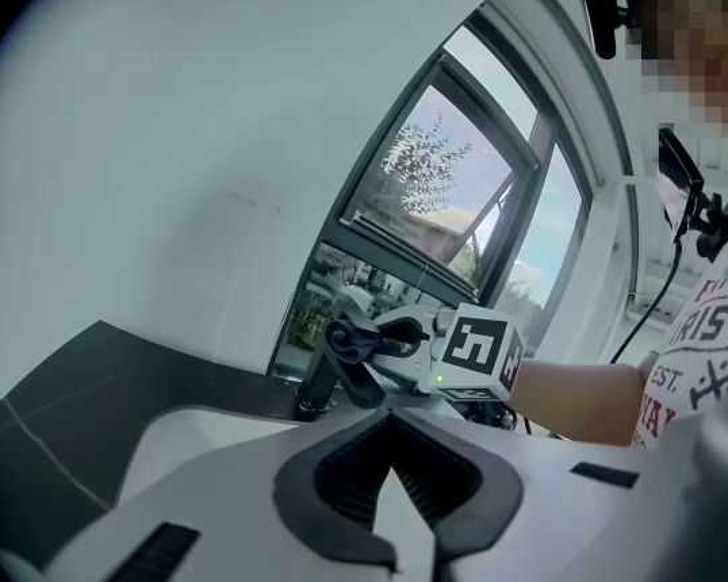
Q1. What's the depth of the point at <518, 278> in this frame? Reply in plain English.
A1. 105.7 cm or so.

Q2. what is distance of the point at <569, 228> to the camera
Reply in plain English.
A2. Estimated at 112.0 cm.

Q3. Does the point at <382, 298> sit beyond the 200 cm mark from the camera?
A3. Nope.

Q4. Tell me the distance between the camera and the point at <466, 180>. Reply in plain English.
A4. About 78.4 cm from the camera.

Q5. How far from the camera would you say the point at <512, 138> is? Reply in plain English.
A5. It's roughly 72.0 cm from the lens.

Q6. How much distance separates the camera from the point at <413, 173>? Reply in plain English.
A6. The camera is 71.1 cm from the point at <413, 173>.

